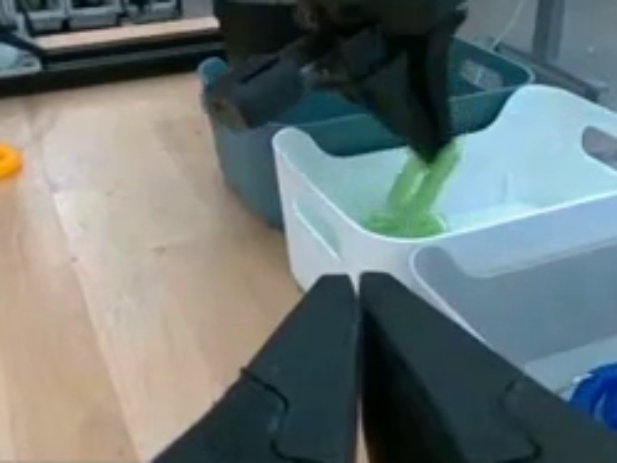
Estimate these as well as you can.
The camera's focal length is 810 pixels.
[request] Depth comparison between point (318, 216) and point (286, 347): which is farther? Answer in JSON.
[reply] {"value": "point (318, 216)"}
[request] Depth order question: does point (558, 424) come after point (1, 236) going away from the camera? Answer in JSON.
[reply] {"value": false}
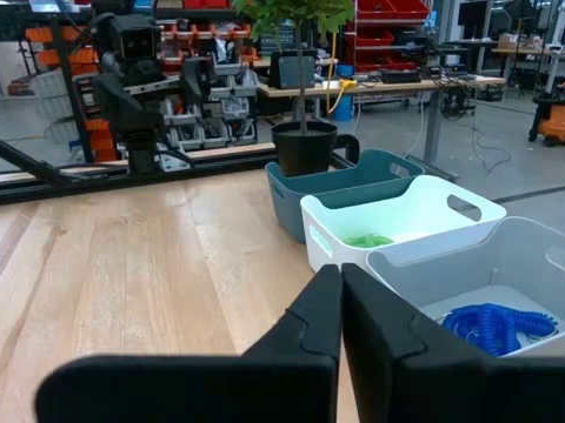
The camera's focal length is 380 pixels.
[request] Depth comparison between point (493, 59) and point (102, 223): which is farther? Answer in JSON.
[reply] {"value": "point (493, 59)"}
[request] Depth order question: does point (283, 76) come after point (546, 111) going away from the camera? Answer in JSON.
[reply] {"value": false}
